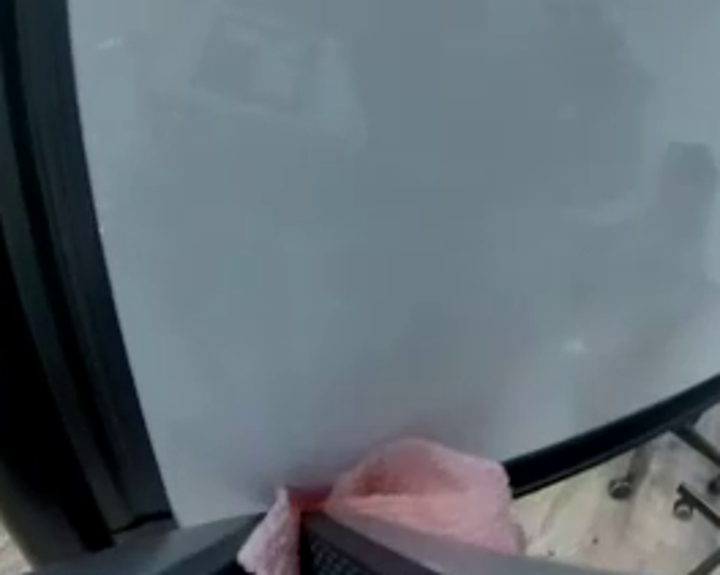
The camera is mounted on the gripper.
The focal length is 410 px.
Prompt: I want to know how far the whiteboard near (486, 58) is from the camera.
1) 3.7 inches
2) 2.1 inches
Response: 1)

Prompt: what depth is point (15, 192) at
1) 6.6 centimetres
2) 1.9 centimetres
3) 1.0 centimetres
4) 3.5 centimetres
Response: 1)

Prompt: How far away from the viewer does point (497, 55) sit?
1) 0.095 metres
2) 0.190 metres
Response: 1)

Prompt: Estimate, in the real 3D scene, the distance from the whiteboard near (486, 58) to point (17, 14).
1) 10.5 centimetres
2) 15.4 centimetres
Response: 1)

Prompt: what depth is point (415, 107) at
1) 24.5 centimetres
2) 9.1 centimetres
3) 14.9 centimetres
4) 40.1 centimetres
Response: 2)

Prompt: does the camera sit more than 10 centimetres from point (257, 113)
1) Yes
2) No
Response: 2)

